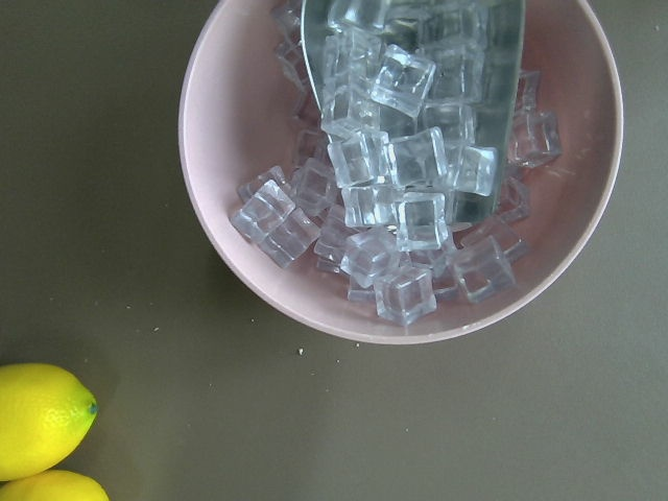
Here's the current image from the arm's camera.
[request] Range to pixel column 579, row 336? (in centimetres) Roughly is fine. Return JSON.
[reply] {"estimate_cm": 30}
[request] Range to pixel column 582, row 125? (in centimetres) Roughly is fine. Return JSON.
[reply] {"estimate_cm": 23}
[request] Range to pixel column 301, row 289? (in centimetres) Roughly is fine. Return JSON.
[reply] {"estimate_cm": 25}
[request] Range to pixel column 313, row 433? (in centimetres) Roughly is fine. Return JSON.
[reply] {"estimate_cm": 31}
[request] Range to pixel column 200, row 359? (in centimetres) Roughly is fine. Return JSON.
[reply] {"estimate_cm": 32}
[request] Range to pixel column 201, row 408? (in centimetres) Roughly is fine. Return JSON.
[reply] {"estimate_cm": 32}
